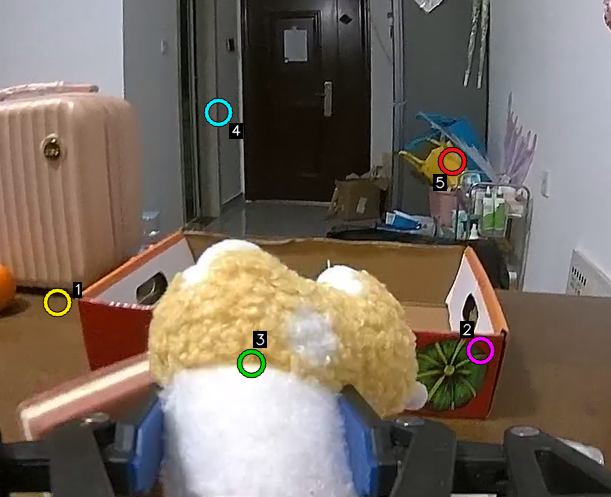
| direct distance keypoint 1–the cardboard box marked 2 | 0.468 m |
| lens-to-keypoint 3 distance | 0.124 m |
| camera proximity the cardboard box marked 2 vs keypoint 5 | the cardboard box marked 2 |
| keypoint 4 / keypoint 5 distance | 2.223 m |
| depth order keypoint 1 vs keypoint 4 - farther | keypoint 4 |
